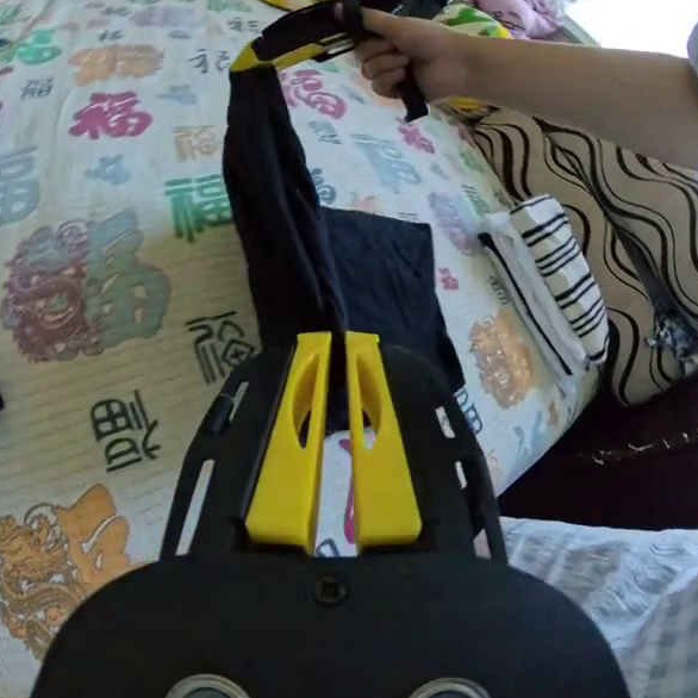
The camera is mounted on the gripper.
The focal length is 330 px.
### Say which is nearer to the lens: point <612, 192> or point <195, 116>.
point <195, 116>

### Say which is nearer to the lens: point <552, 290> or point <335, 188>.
point <335, 188>

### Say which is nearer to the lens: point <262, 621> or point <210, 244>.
point <262, 621>

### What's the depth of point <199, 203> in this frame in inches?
14.7 inches

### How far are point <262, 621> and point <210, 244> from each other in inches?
15.6 inches

